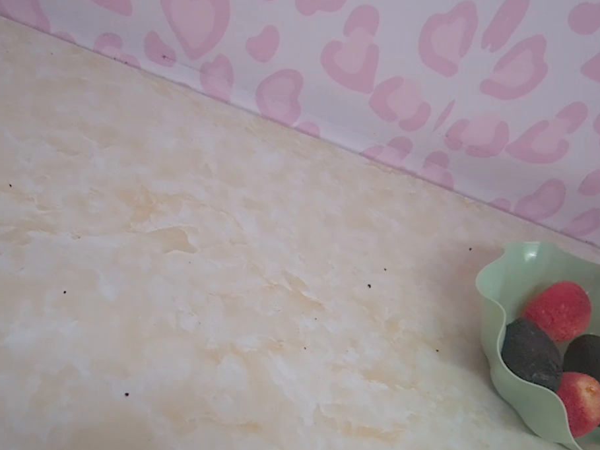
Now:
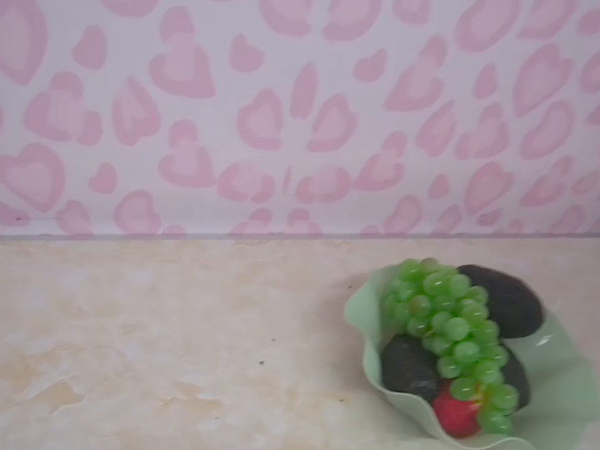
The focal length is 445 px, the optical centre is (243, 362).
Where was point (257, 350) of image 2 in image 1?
[366, 272]
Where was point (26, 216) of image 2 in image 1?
[173, 57]
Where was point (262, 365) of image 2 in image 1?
[368, 287]
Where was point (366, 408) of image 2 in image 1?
[459, 367]
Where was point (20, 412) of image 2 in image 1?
[136, 240]
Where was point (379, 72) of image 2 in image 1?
[596, 25]
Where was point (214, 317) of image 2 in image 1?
[333, 225]
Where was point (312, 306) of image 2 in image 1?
[429, 252]
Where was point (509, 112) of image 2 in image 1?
out of view
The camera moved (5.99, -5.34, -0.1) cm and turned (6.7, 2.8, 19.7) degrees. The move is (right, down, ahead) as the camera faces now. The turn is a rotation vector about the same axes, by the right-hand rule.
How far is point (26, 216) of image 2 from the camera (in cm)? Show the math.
Match in image 1: (173, 57)
Lens distortion: small, but non-square pixels can throw off triangulation
Depth by eye ≈ 53.6 cm
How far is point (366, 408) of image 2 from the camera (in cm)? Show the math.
Match in image 1: (459, 367)
Lens distortion: small
With the camera's turn undone = (459, 367) rotated by (-6.7, -2.8, -19.7) degrees = (431, 350)
Disparity in x = 431 - 366 = 65 px
Pixels from centre = 431 - 243 = 188 px
Depth = (focal length × move right - pixels from centre × move ahead) / disparity = (445 × 5.99 - 188 × (-0.1)) / 65 = (2665.55 - (-18.8)) / 65 = 2684.35 / 65 = 41.3 cm
